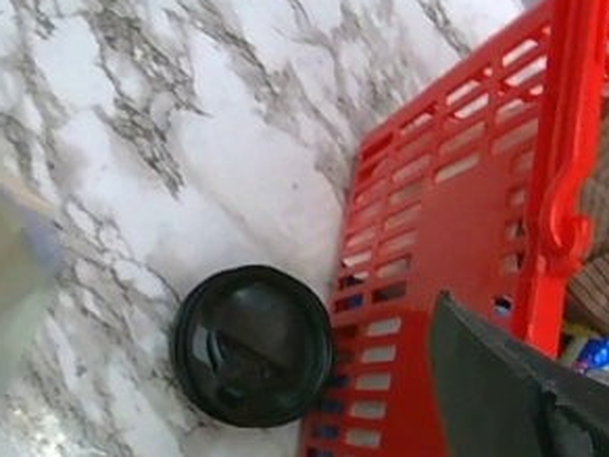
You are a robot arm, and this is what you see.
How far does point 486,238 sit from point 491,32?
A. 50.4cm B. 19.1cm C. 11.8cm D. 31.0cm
D.

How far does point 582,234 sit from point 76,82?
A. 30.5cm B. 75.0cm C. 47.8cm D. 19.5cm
A.

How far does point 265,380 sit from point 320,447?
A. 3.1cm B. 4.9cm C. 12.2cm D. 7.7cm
B.

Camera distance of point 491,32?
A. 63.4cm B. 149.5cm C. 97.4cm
A.

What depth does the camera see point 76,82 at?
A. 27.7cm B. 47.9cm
B.

